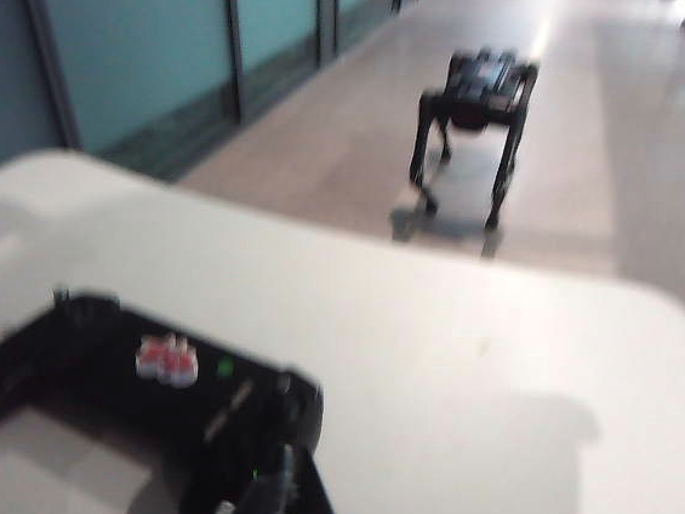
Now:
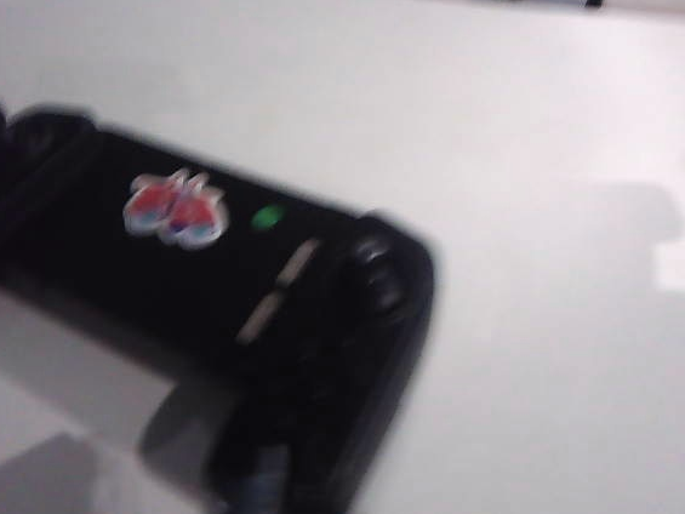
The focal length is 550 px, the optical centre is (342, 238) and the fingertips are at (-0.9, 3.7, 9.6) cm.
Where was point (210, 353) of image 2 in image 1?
[185, 445]
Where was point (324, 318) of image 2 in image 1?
[254, 425]
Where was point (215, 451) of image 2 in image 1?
[178, 510]
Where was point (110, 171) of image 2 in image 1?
[127, 335]
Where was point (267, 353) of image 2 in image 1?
[219, 445]
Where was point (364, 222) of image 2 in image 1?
[284, 374]
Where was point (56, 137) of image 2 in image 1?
[95, 313]
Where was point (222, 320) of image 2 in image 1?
[191, 426]
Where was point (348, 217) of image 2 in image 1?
[275, 372]
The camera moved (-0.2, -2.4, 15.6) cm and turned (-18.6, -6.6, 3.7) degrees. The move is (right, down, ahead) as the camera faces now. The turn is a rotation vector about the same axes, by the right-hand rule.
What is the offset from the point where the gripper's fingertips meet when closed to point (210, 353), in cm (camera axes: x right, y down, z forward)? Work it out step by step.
Same point in image 1: (185, 445)
Lens distortion: small
With the camera's turn undone = (185, 445) rotated by (18.6, 6.6, -3.7) degrees = (267, 262)
Shift in y = 262 - 353 = -91 px
Pixels from centre = 262 - 238 = 24 px
Depth = (focal length × move down - pixels from centre × move ahead) / shift = (550 × (-2.4) - 24 × 15.6) / (-91) = (-1320 - 374.4) / (-91) = -1694.4 / (-91) = 18.6 cm
Right of the camera = (x - centre x) × depth / focal length = (210 - 342) × 18.6 / 550 = -4.5 cm
Down from the camera = (y - centre y) × depth / focal length = (353 - 238) × 18.6 / 550 = 3.9 cm
From the fingertips = (right, down, depth) - fingertips = (-4.5, 3.9, 18.6) - (-0.9, 3.7, 9.6) = (-3.6, 0.2, 9.0) cm
If I closed now, would that point be between the fingertips? no
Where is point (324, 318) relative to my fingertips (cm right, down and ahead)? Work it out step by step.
Same point in image 1: (254, 425)
Lens distortion: small
With the camera's turn undone = (254, 425) rotated by (18.6, 6.6, -3.7) degrees = (327, 242)
Shift in y = 242 - 318 = -76 px
Pixels from centre = 242 - 238 = 4 px
Depth = (focal length × move down - pixels from centre × move ahead) / shift = (550 × (-2.4) - 4 × 15.6) / (-76) = (-1320 - 62.4) / (-76) = -1382.4 / (-76) = 18.2 cm
Right of the camera = (x - centre x) × depth / focal length = (324 - 342) × 18.2 / 550 = -0.6 cm
Down from the camera = (y - centre y) × depth / focal length = (318 - 238) × 18.2 / 550 = 2.6 cm
From the fingertips = (right, down, depth) - fingertips = (-0.6, 2.6, 18.2) - (-0.9, 3.7, 9.6) = (0.3, -1.1, 8.6) cm
If I closed now, would that point be between the fingertips? no
